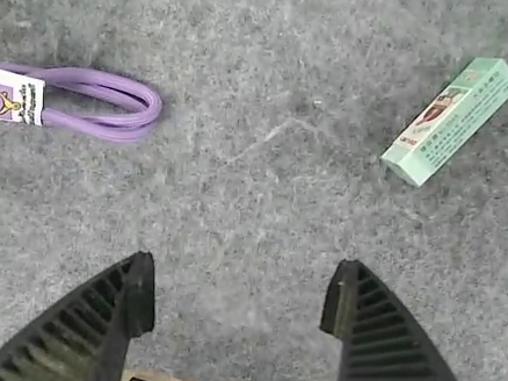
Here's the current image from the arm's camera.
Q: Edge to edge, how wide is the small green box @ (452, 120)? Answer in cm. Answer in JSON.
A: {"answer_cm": 2.2}
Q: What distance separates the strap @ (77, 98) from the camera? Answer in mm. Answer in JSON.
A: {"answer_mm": 234}
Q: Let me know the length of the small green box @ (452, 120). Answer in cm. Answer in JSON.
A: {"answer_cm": 6.2}
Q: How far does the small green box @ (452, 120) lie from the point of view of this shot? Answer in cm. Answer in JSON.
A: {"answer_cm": 21.7}
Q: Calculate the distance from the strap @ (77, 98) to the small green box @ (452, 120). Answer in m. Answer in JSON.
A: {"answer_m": 0.161}
